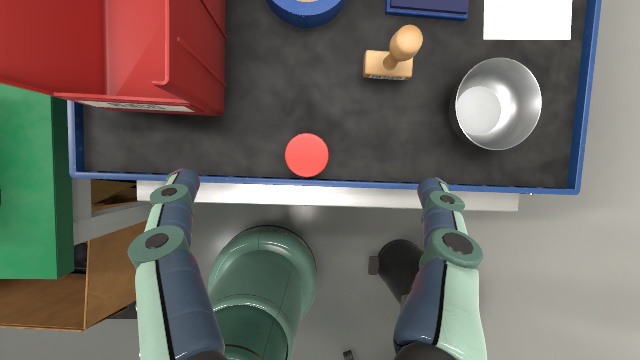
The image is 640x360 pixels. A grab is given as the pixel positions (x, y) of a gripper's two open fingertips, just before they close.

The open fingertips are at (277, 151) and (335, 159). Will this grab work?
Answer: Yes

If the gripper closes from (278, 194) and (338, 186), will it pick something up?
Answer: No

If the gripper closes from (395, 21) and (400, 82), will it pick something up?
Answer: Yes

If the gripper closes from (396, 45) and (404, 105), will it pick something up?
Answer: No

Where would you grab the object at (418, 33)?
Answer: [[388, 22], [411, 80]]

